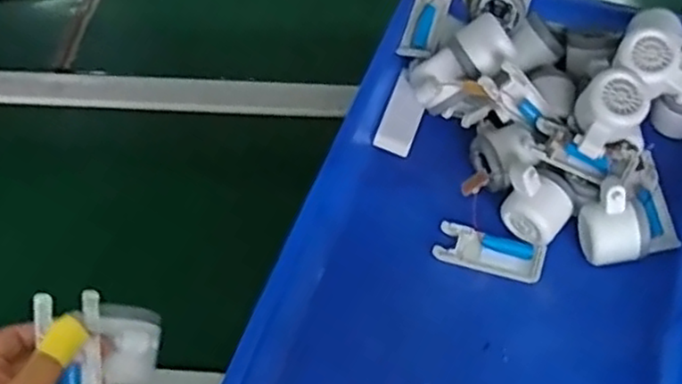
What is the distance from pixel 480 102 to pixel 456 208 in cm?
11.6

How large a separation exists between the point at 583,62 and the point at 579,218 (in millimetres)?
172

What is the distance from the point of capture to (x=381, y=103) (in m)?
0.751

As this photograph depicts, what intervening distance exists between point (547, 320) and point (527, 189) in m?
0.122

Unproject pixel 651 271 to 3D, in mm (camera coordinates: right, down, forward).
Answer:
(291, 73, 622)

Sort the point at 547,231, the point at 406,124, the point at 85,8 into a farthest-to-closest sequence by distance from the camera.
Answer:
the point at 85,8, the point at 406,124, the point at 547,231

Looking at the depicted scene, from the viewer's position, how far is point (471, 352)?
61.9cm

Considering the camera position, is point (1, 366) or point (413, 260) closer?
point (1, 366)

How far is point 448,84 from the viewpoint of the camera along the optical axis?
2.345ft

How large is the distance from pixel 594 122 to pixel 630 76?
5.2cm

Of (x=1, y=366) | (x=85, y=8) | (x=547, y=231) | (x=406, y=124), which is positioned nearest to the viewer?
(x=1, y=366)

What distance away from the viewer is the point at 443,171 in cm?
72.2

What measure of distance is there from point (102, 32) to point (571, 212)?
0.634 metres

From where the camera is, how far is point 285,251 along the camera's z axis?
0.617m

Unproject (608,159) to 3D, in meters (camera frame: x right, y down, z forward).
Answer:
(0.251, -0.031, 0.630)

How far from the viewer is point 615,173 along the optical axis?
629mm

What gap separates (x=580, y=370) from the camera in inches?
23.22

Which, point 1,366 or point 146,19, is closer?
point 1,366

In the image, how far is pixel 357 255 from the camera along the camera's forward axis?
26.83 inches

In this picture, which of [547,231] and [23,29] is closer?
[547,231]

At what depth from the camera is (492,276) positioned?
0.655m

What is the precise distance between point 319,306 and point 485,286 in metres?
0.159

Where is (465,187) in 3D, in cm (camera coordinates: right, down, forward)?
(12.4, -0.4, 67.1)
